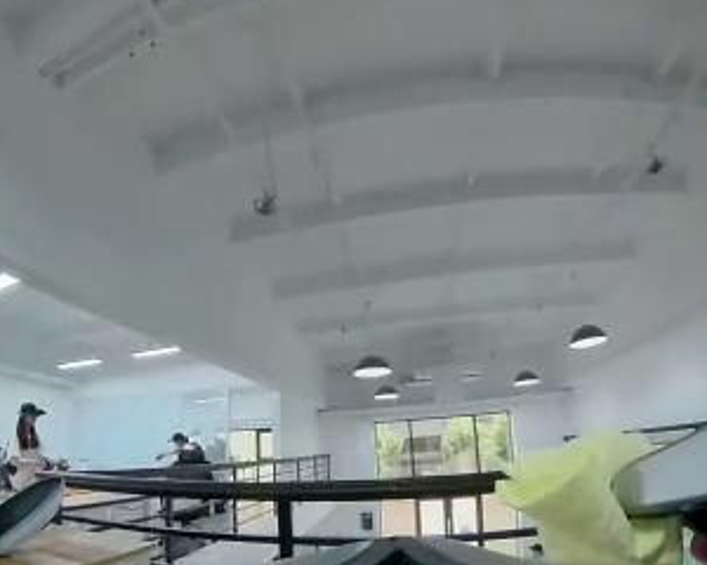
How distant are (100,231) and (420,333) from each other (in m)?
6.117

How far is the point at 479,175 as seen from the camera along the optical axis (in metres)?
3.957

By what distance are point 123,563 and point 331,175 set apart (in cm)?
365.2

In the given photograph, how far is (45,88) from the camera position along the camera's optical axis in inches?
69.51

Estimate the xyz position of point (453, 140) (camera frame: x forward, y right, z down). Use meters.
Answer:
(3.451, 0.979, -1.408)

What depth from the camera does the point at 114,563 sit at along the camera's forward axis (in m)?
0.844

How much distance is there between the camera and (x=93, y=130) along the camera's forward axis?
2207mm

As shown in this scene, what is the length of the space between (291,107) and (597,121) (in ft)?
9.448

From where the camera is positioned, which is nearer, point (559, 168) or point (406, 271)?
point (559, 168)

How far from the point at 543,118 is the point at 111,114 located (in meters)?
3.745

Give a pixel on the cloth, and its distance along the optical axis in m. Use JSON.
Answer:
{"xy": [590, 495], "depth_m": 0.120}

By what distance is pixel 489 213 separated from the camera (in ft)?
14.506

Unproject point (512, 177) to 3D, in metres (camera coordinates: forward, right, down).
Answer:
(4.000, 1.816, -1.242)

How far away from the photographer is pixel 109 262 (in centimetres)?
225.4

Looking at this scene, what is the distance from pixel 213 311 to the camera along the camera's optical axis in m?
3.710

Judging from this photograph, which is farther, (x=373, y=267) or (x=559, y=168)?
(x=373, y=267)

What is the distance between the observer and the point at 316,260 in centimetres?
512.3

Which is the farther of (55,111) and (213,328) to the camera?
(213,328)
